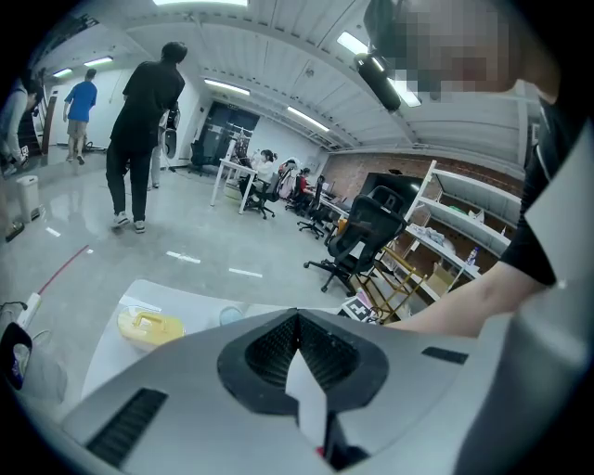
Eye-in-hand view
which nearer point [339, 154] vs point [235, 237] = Point [235, 237]
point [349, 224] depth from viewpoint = 4 ft
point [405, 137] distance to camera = 7 ft
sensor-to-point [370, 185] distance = 7 ft
